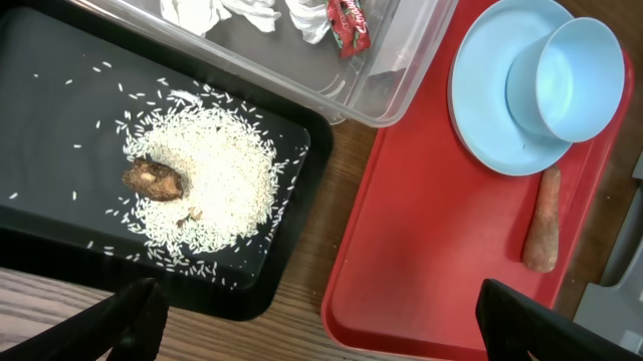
Which border of the image, left or right, is farther from the black tray at pixel (58, 40)?
Options: right | left
right
If I pad the canvas so the black tray at pixel (58, 40) ends up centred, which side needs no padding, left or right?
Options: left | right
right
